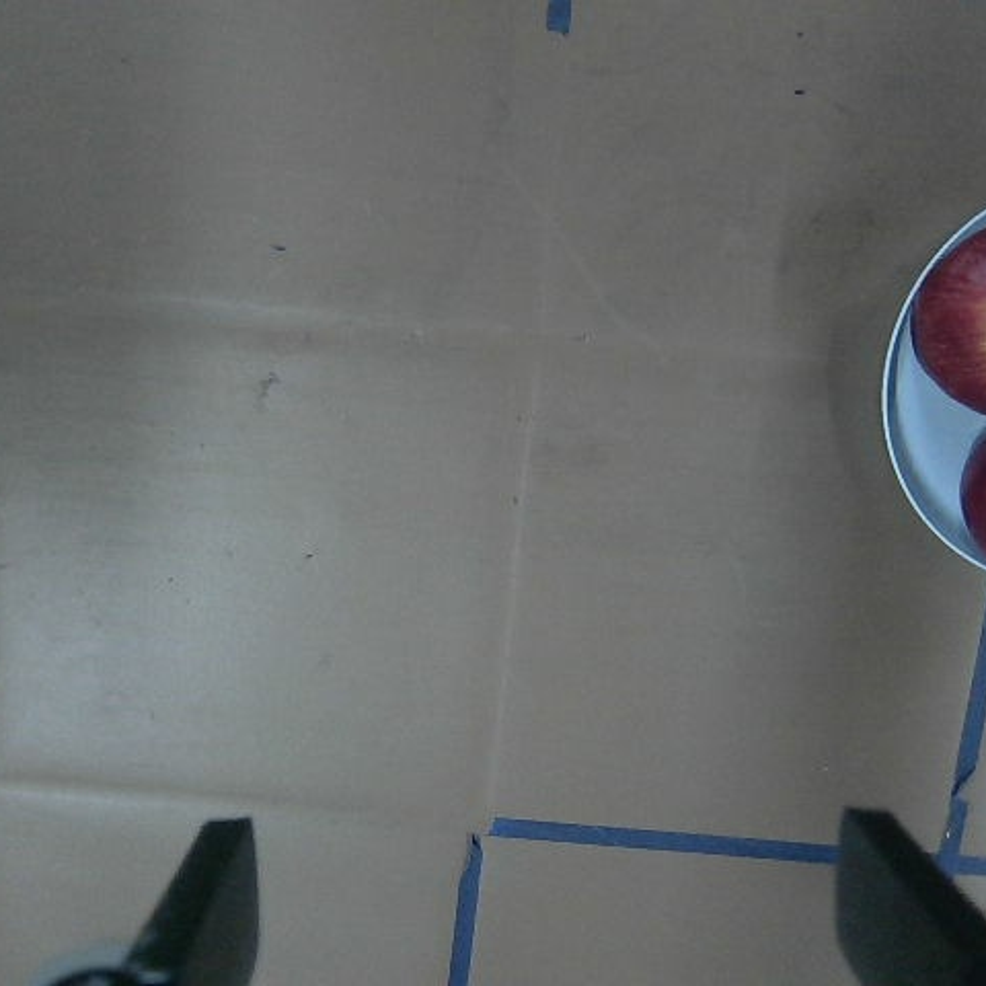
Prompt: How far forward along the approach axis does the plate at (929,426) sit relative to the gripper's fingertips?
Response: Still 11.2 in.

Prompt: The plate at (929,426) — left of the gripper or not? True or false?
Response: False

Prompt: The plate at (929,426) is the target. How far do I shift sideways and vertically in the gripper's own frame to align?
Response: The gripper should go 7.7 in to the right and 2.3 in up.

